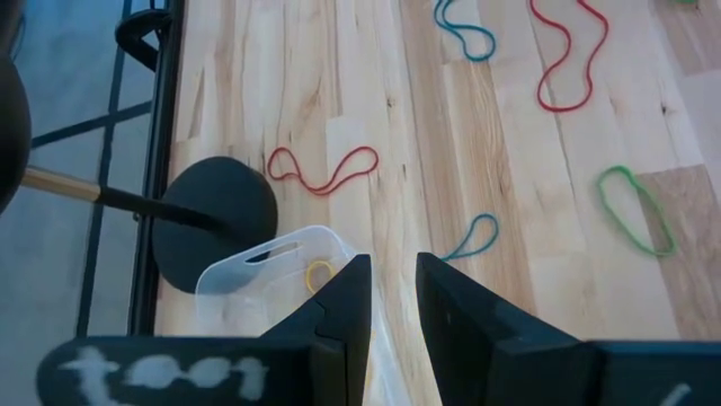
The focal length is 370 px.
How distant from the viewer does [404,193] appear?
0.347 metres

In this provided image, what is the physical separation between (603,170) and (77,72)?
2.835 m

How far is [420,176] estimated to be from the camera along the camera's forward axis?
345 millimetres

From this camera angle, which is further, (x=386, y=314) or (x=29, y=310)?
(x=29, y=310)

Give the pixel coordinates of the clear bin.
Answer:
(259, 262)

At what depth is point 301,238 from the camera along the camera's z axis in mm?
375

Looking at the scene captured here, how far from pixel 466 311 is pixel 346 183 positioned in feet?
1.011

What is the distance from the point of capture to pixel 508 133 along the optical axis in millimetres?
326

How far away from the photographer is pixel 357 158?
374mm

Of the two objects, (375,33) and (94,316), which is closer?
(375,33)

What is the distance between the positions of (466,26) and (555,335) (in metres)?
0.375

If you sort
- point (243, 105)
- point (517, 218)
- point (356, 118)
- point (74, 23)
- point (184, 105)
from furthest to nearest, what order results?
point (74, 23) → point (184, 105) → point (243, 105) → point (356, 118) → point (517, 218)

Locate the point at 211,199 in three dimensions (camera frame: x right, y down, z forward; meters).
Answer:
(-0.166, -0.008, 0.397)

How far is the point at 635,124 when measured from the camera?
0.291 metres

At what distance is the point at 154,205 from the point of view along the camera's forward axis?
0.331m

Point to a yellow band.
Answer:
(321, 272)

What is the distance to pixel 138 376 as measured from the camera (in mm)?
35

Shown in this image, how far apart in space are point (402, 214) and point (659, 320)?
20.7cm

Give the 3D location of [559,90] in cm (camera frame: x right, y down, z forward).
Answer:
(17.3, -10.2, 31.9)
